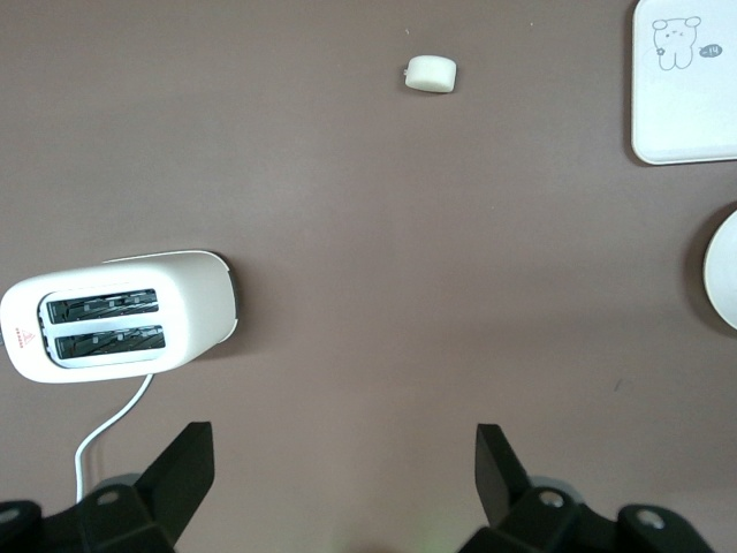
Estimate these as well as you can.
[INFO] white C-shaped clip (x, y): Not found.
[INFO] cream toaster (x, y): (116, 317)
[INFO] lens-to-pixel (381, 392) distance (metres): 0.65
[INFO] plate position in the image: (685, 104)
